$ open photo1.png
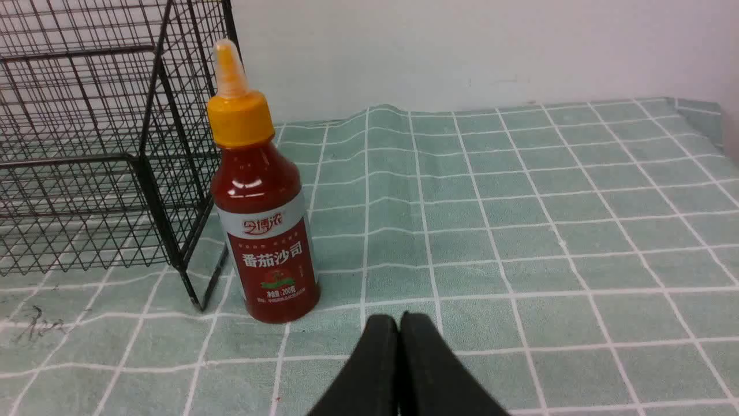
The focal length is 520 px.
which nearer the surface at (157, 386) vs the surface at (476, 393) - The surface at (476, 393)
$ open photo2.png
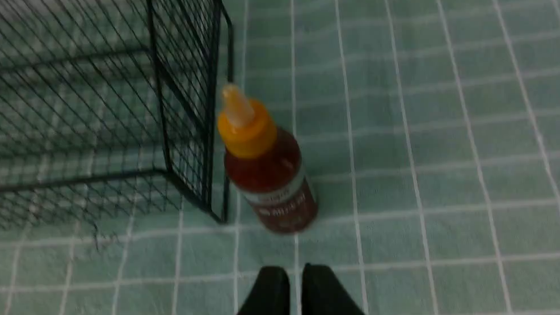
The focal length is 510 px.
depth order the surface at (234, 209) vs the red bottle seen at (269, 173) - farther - The surface at (234, 209)
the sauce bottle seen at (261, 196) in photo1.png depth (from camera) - 28.7 cm
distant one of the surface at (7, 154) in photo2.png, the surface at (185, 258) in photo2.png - The surface at (7, 154) in photo2.png
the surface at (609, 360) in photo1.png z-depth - 29.8 cm
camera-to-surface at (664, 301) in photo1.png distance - 33.3 cm
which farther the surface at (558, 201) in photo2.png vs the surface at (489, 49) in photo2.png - The surface at (489, 49) in photo2.png
